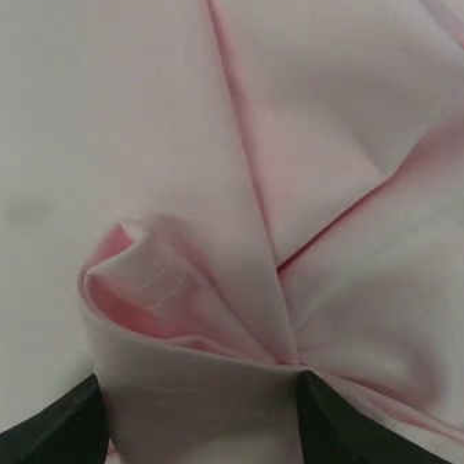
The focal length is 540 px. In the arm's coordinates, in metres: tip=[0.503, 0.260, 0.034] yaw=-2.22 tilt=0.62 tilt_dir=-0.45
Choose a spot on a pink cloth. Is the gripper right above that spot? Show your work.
Pink cloth: at (390, 199)
Where the gripper would land: (201, 383)
Offset right in the image ~ 0.047 m
Offset up in the image ~ 0.051 m
Image right, in the arm's axes = (cos(yaw), sin(yaw)) = (cos(-2.22), sin(-2.22)) = (-0.605, -0.797)
Image up, in the arm's axes = (-sin(yaw), cos(yaw)) = (0.797, -0.605)
Move = offset right * image right + offset up * image up = 0.047 * (-0.605, -0.797) + 0.051 * (0.797, -0.605) = (0.012, -0.068) m
New position = tip + move = (0.503, 0.260) + (0.012, -0.068) = (0.515, 0.192) m
Distance to move = sqrt(0.012**2 + (-0.068)**2) = 0.069 m
Lined up (within 0.02 m)? 0.069 >= 0.02, so no
